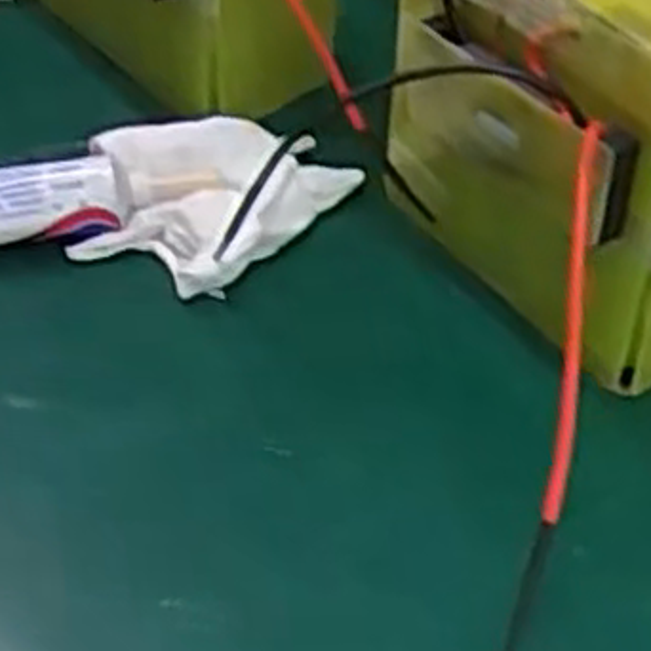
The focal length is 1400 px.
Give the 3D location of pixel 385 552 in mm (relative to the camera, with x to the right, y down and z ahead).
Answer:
(20, 75, 471)

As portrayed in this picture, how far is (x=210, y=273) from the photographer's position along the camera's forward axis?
531 millimetres

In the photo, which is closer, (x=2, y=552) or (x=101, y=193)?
(x=2, y=552)

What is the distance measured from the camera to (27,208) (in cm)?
53.6

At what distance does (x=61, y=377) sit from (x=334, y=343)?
0.344 ft

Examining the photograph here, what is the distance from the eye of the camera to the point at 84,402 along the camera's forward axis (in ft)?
1.660

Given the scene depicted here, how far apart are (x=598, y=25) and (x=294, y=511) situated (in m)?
0.191

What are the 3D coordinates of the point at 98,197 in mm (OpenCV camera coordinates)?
(-88, -50, 540)

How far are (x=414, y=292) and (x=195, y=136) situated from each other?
0.353 feet

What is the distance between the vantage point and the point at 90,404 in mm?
505

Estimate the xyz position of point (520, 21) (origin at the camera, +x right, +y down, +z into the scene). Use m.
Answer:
(0.065, -0.101, 0.464)

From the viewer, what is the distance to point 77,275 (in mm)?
549

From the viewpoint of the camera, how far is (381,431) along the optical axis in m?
0.513

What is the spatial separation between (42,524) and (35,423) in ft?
0.132

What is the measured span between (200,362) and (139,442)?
4.6 cm

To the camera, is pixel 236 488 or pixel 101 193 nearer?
pixel 236 488

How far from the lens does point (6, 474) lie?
0.483 meters

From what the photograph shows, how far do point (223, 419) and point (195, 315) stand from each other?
5.3 centimetres

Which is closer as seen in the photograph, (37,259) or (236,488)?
(236,488)

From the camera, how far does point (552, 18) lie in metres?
0.460

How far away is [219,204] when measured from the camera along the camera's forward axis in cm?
55.1
